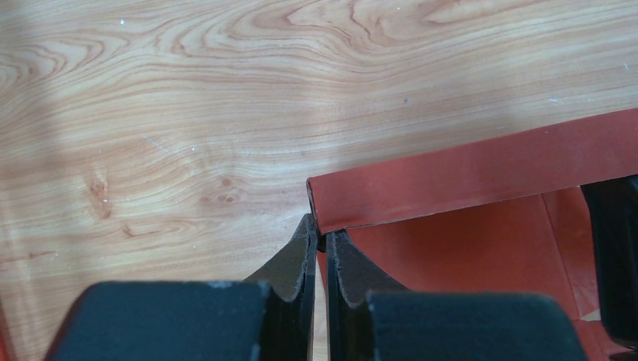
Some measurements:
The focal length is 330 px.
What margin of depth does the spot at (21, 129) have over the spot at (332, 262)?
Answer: About 5.2 in further away.
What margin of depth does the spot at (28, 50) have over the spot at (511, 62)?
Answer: About 1.3 in further away.
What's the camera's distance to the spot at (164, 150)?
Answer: I'd estimate 8.4 in.
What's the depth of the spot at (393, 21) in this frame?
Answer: 7.6 in or so.
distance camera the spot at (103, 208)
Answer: Around 8.6 in.
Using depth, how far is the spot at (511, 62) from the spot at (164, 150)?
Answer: I'd say 8.7 in.
